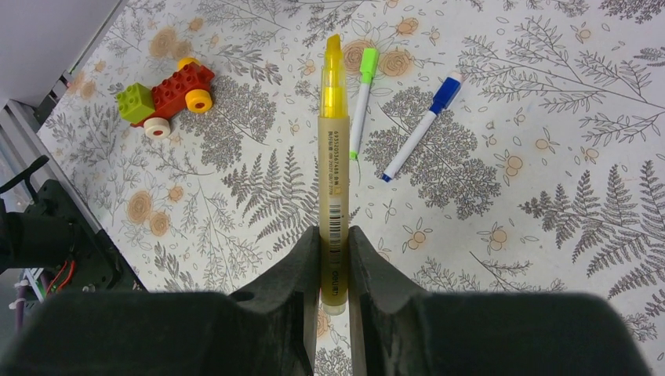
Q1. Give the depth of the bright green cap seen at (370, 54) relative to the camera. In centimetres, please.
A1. 31.8 cm.

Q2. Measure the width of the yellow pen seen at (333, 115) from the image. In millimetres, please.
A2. 10 mm.

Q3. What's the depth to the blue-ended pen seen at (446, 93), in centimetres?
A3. 28.7 cm.

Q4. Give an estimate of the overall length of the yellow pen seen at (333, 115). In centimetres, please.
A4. 10.4 cm.

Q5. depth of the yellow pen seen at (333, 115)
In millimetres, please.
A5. 112 mm.

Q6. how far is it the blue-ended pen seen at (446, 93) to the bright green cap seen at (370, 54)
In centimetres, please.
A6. 8.3 cm.

